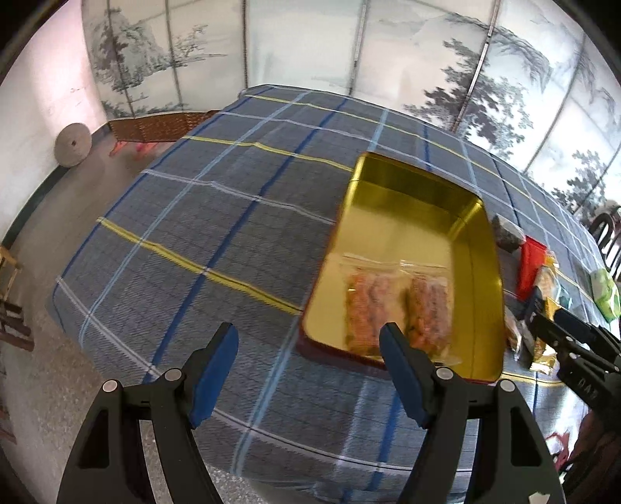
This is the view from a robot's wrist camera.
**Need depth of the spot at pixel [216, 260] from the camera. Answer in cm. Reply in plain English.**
From the lens, the spot at pixel [216, 260] is about 22.6 centimetres away.

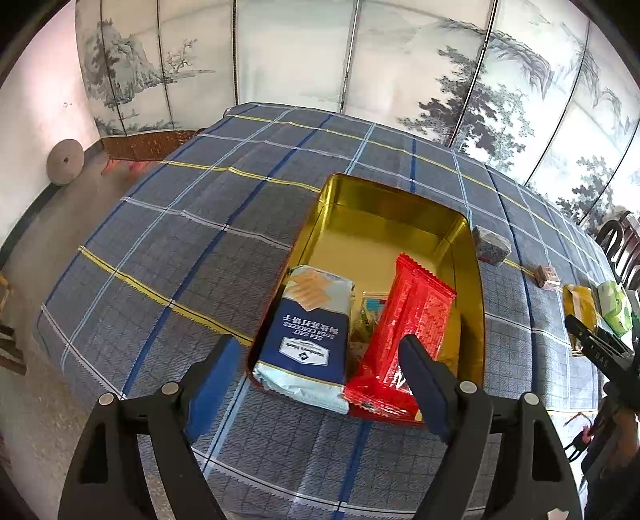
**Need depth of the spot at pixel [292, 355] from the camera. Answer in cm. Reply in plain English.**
From the lens, the spot at pixel [292, 355] is about 14.1 centimetres away.

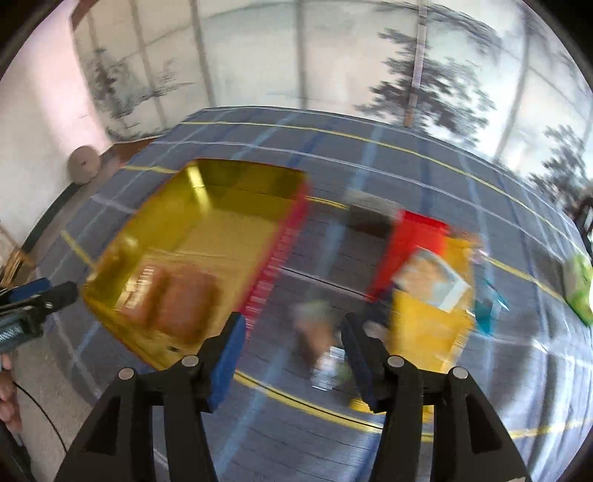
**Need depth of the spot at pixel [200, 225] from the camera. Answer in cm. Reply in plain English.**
From the lens, the spot at pixel [200, 225] is about 26.7 centimetres away.

